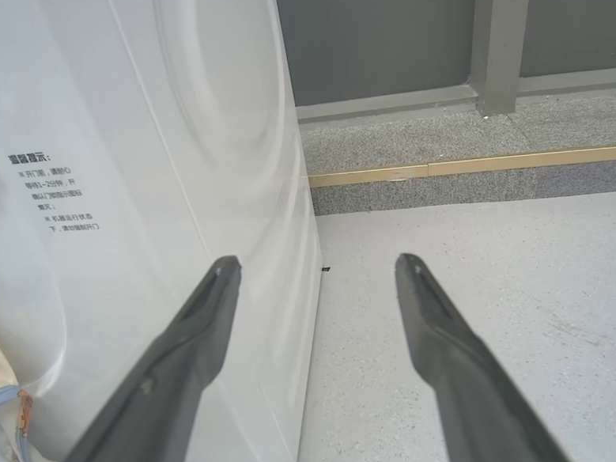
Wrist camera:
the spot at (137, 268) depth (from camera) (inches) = 9.2
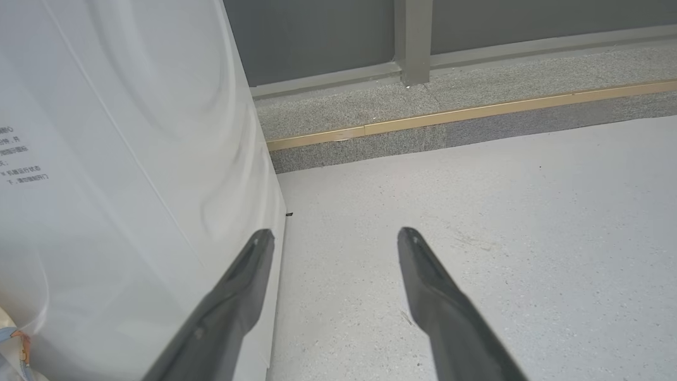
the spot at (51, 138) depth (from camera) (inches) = 7.3
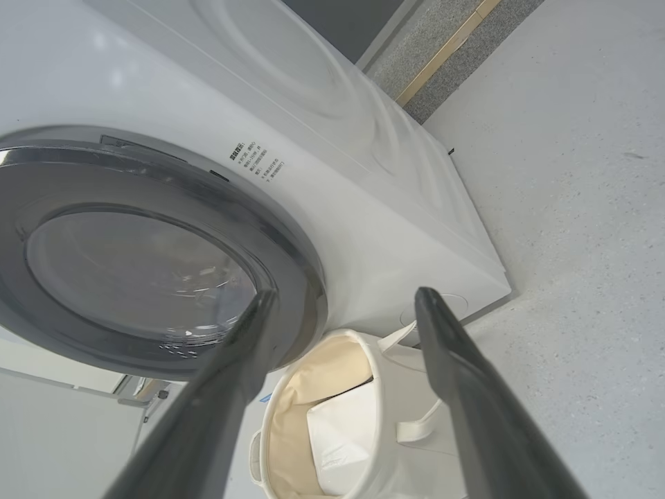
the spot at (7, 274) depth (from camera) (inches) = 18.1
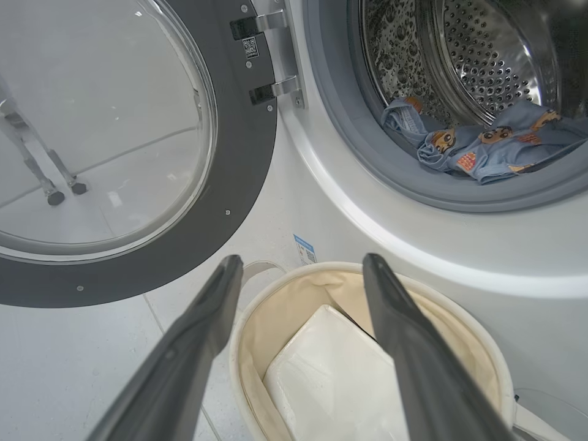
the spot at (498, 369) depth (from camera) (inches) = 10.9
